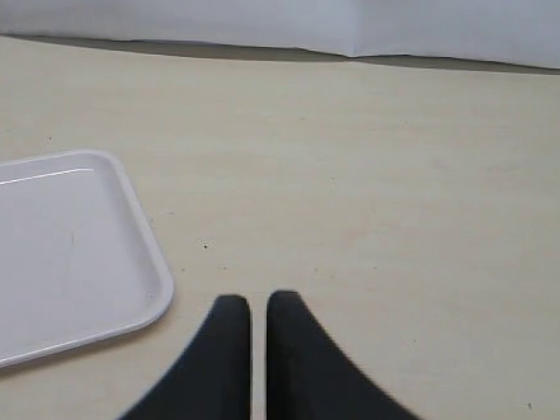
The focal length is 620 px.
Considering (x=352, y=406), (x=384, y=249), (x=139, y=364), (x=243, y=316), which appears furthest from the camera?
(x=384, y=249)

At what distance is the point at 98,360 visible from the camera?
0.33m

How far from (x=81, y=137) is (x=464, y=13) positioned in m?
0.40

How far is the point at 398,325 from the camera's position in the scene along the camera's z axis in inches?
14.66

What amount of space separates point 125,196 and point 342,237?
0.505ft

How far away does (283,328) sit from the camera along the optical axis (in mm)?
100

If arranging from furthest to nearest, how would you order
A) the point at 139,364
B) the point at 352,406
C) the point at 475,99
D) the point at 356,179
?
the point at 475,99 → the point at 356,179 → the point at 139,364 → the point at 352,406

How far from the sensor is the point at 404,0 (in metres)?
0.64

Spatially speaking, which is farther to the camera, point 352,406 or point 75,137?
point 75,137

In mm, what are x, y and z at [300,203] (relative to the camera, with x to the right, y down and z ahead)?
(15, -5, 460)

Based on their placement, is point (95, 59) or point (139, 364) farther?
point (95, 59)

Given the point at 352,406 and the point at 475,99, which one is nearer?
the point at 352,406

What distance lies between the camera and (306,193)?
18.53 inches

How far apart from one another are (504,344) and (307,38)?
0.39 meters

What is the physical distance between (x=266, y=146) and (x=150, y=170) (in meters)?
0.10

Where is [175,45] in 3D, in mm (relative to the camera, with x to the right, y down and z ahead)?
(-112, -177, 662)

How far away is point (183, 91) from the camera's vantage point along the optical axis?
0.58 meters

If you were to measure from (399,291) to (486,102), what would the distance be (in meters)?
0.30

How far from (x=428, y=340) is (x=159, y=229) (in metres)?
0.18

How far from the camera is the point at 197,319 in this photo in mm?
353

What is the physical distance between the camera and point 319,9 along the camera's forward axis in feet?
2.10

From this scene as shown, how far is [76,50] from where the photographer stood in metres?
0.64

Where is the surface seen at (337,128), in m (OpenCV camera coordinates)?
(0.050, -0.072, 0.553)
